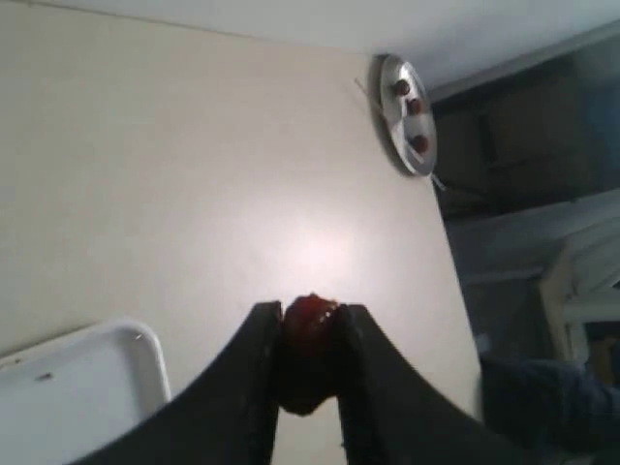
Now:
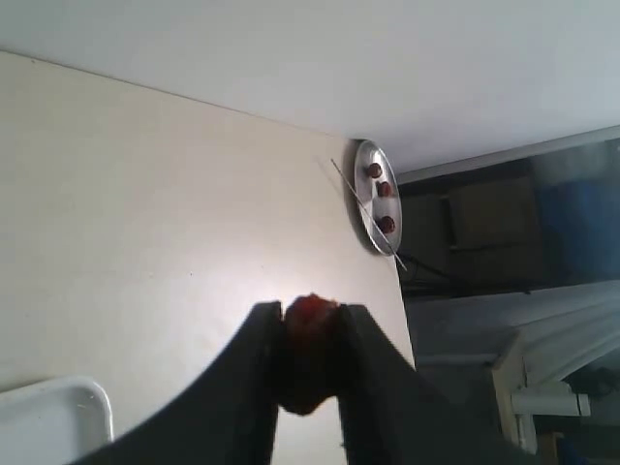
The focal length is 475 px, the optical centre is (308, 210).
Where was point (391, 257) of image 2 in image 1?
[427, 177]
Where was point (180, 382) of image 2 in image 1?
[224, 315]
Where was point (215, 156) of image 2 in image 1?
[230, 88]
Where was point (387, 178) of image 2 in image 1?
[416, 94]
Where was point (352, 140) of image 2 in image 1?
[375, 57]
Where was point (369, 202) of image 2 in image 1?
[399, 122]
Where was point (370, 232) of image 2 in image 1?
[402, 154]
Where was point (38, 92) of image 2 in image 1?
[34, 36]
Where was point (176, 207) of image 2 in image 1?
[197, 145]
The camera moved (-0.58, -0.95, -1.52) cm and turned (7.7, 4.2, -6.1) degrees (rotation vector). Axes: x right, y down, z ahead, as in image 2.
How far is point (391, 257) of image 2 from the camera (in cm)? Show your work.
Match in image 1: (427, 177)
Lens distortion: small
Corrected for the turn = (427, 177) rotated by (-7.7, -4.2, 6.1) degrees = (390, 252)
Shift in y = 252 − 257 = -5 px, too small to triangulate
Depth by eye ≈ 85.8 cm
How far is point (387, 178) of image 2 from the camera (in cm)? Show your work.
Match in image 1: (416, 94)
Lens distortion: small
Corrected for the turn = (416, 94) rotated by (-7.7, -4.2, 6.1) degrees = (386, 171)
Shift in y = 171 − 178 = -7 px, too small to triangulate
Depth by eye ≈ 88.3 cm
